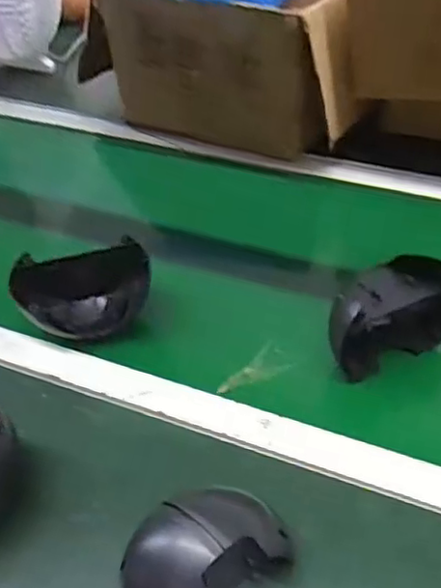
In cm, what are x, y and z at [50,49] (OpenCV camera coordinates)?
(-28.2, -38.5, 124.3)

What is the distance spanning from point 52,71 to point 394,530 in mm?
1038

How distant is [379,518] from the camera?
44.9 cm

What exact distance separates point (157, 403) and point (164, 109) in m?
0.573

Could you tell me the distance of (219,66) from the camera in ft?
2.915

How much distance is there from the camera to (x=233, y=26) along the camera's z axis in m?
0.845

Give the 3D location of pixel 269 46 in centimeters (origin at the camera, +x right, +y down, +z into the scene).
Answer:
(6.2, -26.9, 82.9)

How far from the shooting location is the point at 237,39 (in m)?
0.846

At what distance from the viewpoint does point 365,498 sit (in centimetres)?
45.5

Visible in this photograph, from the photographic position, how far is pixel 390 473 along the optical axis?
48.2cm

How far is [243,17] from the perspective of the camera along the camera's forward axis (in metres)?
0.832

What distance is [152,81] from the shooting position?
102.0cm

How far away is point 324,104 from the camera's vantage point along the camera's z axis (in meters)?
0.862

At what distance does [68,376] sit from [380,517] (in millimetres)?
338

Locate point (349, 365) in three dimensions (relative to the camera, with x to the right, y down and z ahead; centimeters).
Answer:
(12.0, 7.0, 57.8)

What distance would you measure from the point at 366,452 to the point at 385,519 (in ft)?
0.241

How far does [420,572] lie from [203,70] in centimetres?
69.8

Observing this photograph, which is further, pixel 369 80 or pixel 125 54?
pixel 125 54

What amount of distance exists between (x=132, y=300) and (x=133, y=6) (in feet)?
1.582
